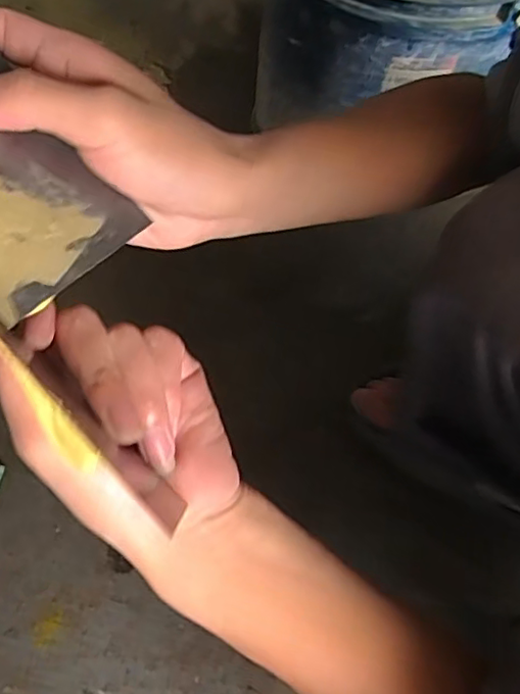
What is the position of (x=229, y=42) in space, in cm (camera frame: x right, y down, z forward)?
(-5.0, -49.5, 95.9)

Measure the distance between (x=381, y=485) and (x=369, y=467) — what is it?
0.021 meters

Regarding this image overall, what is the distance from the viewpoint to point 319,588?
279 millimetres

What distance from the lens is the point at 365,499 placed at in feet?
2.257

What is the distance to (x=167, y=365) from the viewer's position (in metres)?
0.244

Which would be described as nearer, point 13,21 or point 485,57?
point 13,21

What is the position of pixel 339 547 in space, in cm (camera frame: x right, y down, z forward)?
(7.6, 20.2, 67.8)

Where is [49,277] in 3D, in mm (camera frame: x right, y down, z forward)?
(-74, -25, 207)

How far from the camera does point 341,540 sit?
0.680 meters

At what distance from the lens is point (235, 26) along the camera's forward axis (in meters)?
0.982

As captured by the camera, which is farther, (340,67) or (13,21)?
(340,67)

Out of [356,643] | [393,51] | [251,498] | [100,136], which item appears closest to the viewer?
[100,136]

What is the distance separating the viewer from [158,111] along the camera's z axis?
0.230 meters

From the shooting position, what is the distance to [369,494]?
68.9 cm

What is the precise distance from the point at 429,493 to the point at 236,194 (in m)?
0.506

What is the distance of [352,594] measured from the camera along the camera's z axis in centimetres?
29.2

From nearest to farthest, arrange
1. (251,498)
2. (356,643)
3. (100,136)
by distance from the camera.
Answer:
(100,136)
(251,498)
(356,643)

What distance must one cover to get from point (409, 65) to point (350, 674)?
529 mm

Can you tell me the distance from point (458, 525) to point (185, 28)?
2.699ft

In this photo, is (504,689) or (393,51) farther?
(393,51)

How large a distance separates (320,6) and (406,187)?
325mm

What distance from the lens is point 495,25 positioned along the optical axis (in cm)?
55.7

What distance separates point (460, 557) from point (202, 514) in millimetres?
489
